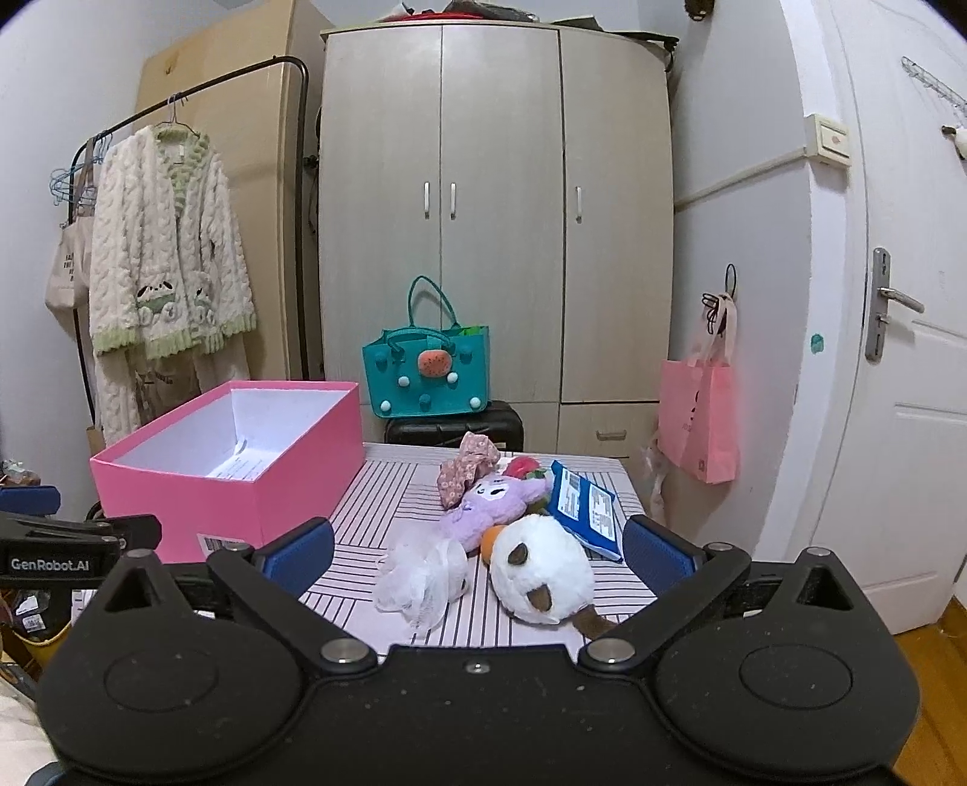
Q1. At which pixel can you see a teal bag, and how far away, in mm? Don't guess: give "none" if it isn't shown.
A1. x=426, y=375, 1093 millimetres

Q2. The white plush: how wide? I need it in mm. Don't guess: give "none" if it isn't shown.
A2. Approx. 75 millimetres

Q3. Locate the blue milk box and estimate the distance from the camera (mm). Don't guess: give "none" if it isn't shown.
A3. none

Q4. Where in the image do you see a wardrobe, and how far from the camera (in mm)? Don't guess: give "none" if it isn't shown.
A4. x=496, y=230, 1182 millimetres

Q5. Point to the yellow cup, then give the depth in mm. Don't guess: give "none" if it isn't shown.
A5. none

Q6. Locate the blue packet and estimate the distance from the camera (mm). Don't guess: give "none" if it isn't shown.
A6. x=584, y=508, 437 millimetres

